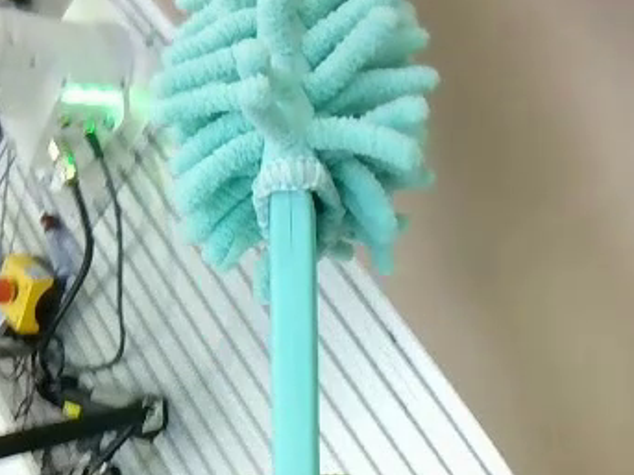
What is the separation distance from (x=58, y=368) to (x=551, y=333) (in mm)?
664

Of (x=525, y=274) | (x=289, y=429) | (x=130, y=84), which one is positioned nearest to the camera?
(x=289, y=429)

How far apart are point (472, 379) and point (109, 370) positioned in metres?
0.521

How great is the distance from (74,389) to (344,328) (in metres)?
0.398

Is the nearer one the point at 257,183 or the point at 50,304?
the point at 257,183

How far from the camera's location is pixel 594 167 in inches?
14.23

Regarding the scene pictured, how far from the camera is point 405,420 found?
57.8cm

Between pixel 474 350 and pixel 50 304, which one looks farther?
pixel 50 304

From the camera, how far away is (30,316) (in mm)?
799

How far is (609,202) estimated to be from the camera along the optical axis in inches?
14.05

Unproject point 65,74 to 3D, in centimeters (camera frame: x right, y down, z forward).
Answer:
(-26.9, -18.3, 67.8)

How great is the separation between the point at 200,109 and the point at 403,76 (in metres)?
0.045

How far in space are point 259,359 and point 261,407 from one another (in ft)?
0.162

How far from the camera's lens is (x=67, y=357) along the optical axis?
819mm

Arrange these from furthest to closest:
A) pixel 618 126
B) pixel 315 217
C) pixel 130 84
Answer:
pixel 130 84 > pixel 618 126 > pixel 315 217

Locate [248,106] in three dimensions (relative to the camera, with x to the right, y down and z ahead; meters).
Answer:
(-0.013, -0.027, 0.132)

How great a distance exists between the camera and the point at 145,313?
74.5 centimetres

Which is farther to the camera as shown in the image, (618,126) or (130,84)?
(130,84)

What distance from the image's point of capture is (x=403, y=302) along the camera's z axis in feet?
1.391

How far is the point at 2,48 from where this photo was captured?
0.611 m

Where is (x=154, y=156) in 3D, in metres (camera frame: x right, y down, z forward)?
(-0.181, -0.094, 0.734)

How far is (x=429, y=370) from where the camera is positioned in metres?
0.571

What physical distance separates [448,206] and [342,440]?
0.294 m
